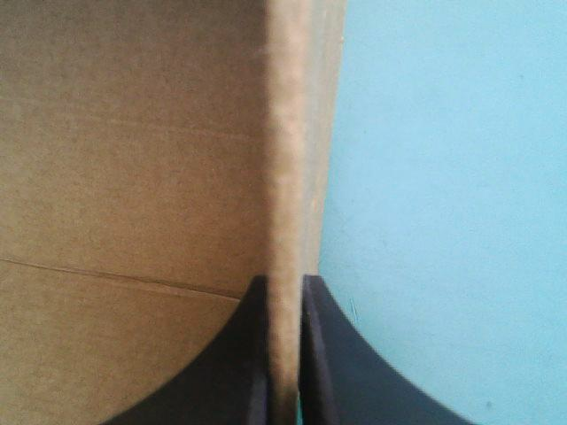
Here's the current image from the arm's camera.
Could you estimate how far the spot at (565, 228) is from the camera? Reply in plain English. Answer: The spot at (565, 228) lies at roughly 22.1 cm from the camera.
How far into the scene is the spot at (198, 362), counting from the camera? Reply in plain English. Answer: The depth of the spot at (198, 362) is 7.7 cm.
I want to know how far the spot at (318, 323) is from the camera. Reply in plain English. Answer: Judging by eye, the spot at (318, 323) is 9.2 cm from the camera.
i need the depth for the spot at (381, 116)
Reply in plain English. Answer: The distance from the camera to the spot at (381, 116) is 23.9 cm.
How far away does the spot at (419, 379) sit from the point where this was shot? Reply in plain English. Answer: The z-distance from the camera to the spot at (419, 379) is 21.3 cm.
